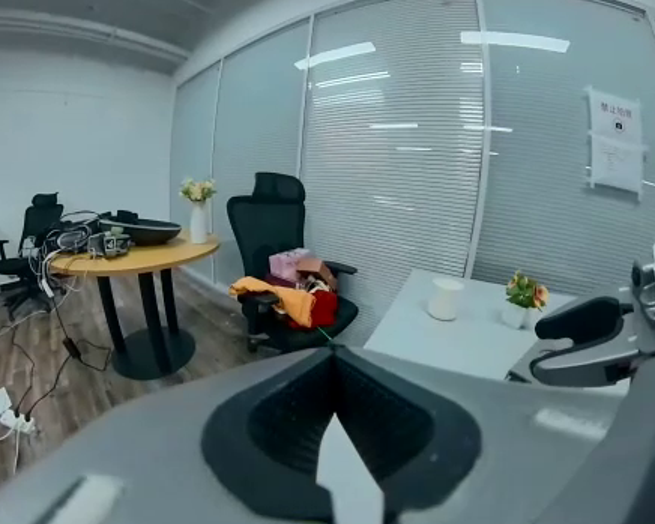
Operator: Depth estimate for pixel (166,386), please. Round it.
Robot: Approx. 40 in
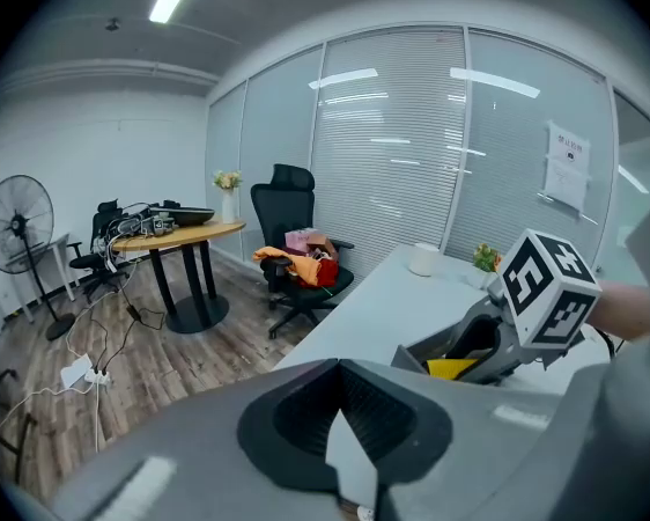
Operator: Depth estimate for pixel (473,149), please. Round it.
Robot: Approx. 28 in
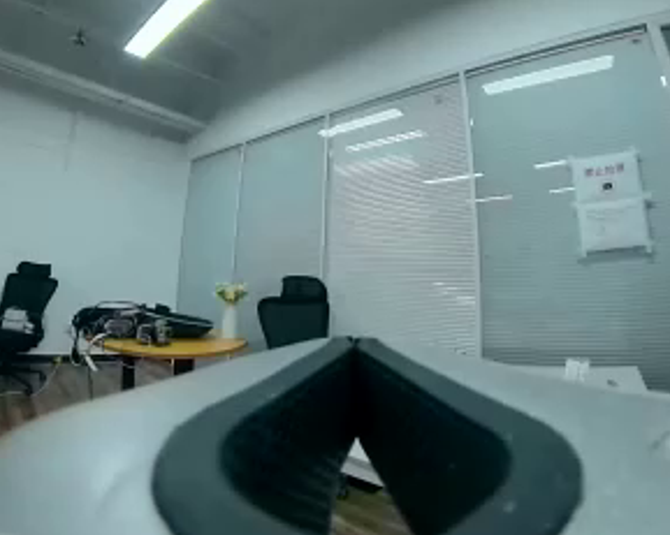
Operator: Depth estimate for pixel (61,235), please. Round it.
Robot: Approx. 115 in
